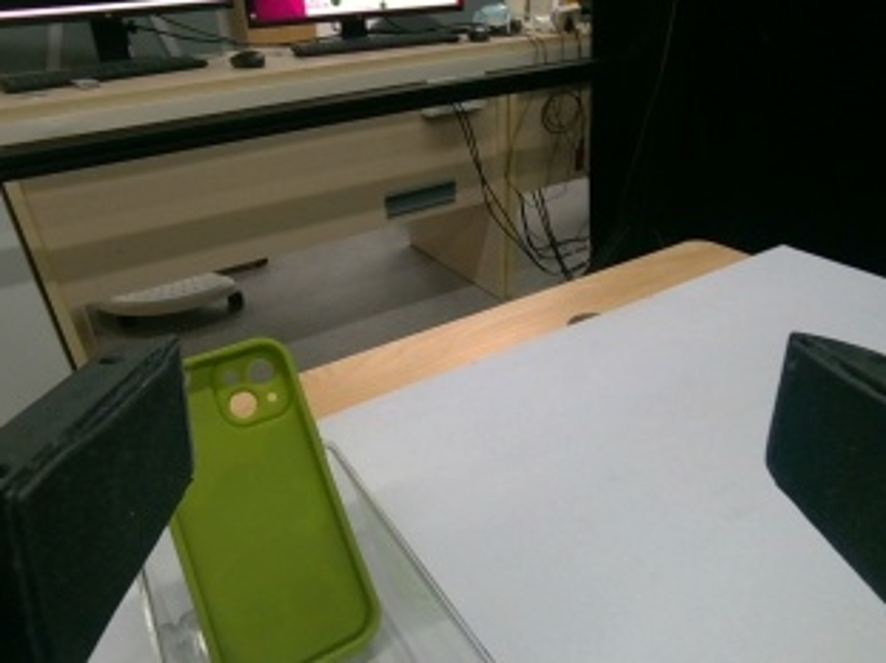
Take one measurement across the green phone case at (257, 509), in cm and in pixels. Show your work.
True size ≈ 7.5 cm
Edge pixels: (174, 537), (334, 484)
Size in the image = √((334 − 174)² + (537 − 484)²) = 169 px
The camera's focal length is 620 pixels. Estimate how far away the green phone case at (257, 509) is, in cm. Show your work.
Depth = focal length × true size ÷ size in the image = 620 × 7.5 ÷ 169 = 27.5 cm
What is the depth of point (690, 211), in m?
1.472
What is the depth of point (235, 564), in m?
0.282
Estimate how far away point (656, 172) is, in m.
1.457
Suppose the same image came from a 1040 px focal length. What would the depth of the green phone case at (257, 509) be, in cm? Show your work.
Depth = focal length × true size ÷ size in the image = 1040 × 7.5 ÷ 169 = 46.2 cm
